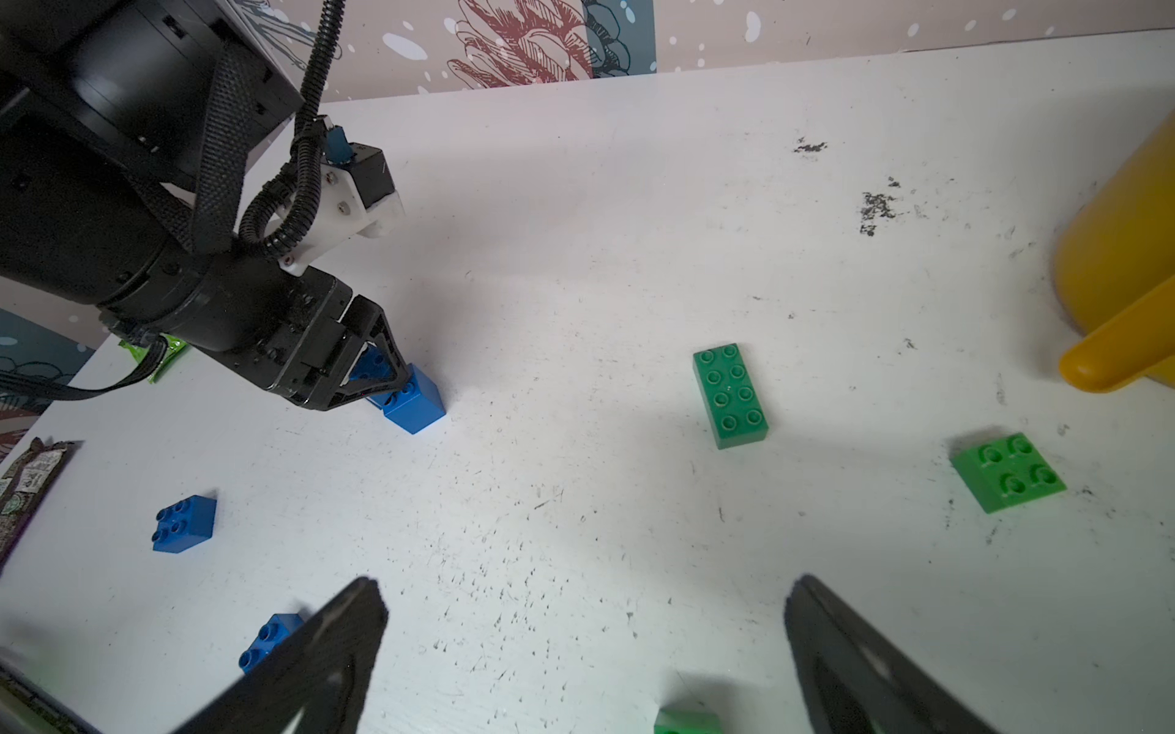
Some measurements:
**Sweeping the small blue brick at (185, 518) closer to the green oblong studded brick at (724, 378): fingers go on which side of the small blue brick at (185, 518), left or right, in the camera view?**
left

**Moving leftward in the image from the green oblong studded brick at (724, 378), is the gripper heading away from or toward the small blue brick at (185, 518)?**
toward

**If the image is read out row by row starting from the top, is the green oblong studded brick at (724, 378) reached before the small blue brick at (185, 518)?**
yes

